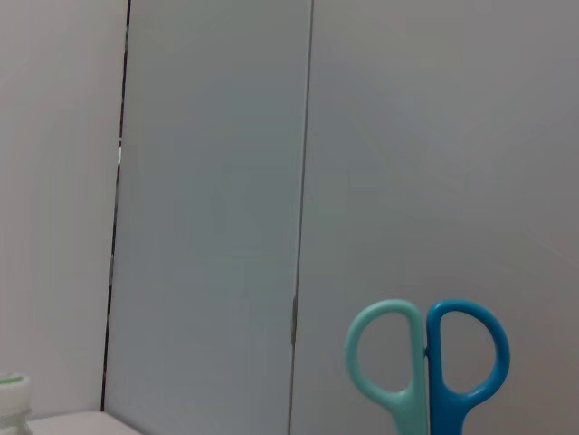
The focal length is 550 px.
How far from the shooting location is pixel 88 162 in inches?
31.85

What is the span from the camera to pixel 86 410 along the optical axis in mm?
810

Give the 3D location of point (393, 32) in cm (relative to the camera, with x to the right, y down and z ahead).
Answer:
(8.3, -15.8, 46.6)

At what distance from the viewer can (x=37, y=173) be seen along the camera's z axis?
0.763m

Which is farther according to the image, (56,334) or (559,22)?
(56,334)

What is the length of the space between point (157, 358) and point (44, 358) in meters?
0.181

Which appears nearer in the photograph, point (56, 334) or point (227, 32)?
point (227, 32)

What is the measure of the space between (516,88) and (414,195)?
10.6 cm

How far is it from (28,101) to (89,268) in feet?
0.815

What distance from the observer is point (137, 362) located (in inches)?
29.63

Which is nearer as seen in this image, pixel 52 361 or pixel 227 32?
pixel 227 32

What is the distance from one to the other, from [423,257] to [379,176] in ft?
0.268

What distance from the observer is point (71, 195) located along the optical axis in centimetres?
79.5

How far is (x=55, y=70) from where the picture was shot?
776 millimetres

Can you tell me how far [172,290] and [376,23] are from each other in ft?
1.345

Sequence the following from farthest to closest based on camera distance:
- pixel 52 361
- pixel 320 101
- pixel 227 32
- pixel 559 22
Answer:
pixel 52 361 → pixel 227 32 → pixel 320 101 → pixel 559 22

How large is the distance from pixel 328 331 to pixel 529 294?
0.187 meters

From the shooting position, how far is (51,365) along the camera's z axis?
0.777 metres

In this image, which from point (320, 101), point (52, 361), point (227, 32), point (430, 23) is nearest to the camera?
point (430, 23)

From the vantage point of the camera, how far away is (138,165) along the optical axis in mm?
790

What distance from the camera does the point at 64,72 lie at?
0.784 metres

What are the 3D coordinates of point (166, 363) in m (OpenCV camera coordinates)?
(-0.164, 0.184, 0.698)

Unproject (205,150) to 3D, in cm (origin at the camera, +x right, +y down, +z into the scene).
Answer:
(-10.9, -8.2, 66.6)
